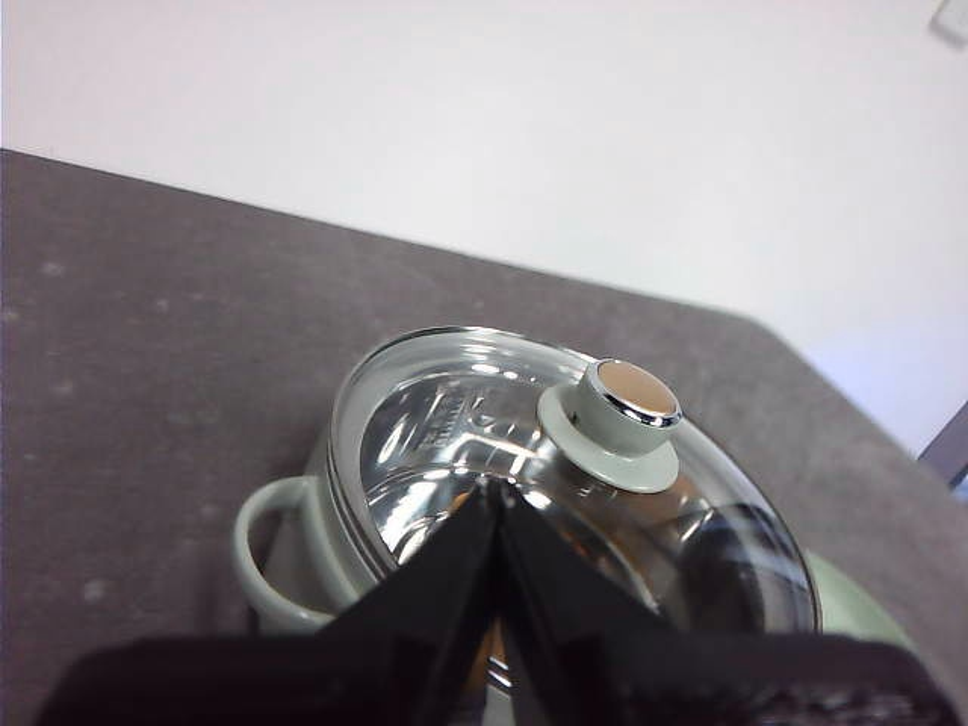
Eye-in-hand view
- Is the lid at column 448, row 409 positioned less than 500mm from the arm's fingertips?
= yes
